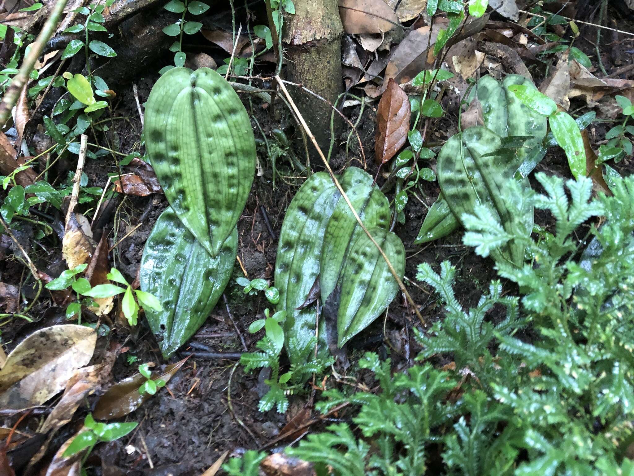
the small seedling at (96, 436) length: 4.6 centimeters
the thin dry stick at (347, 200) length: 21.3 centimeters
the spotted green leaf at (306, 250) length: 14.0 centimeters
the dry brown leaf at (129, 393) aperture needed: 2.0 centimeters
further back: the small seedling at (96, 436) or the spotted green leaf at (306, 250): The spotted green leaf
